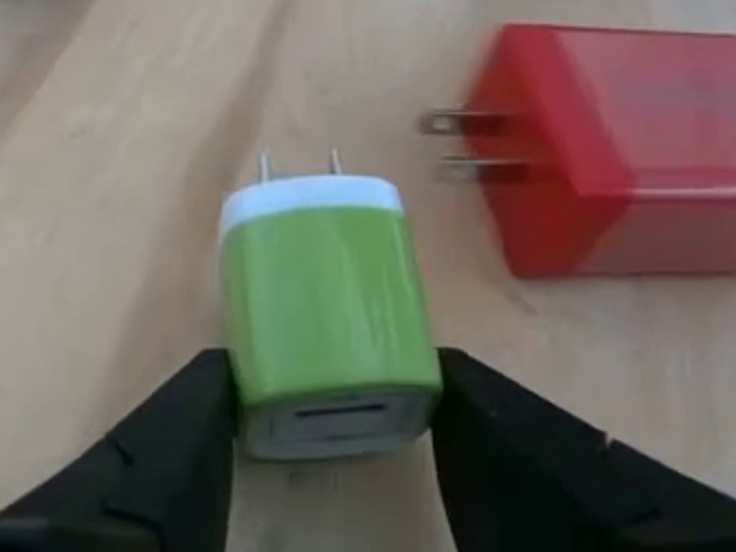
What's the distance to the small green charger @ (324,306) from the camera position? The small green charger @ (324,306) is at a depth of 9 cm.
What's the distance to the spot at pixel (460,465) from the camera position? The spot at pixel (460,465) is at a depth of 9 cm.
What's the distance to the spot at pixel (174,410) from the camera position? The spot at pixel (174,410) is at a depth of 8 cm.
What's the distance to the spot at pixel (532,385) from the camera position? The spot at pixel (532,385) is at a depth of 13 cm.
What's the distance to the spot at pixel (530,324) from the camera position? The spot at pixel (530,324) is at a depth of 13 cm.
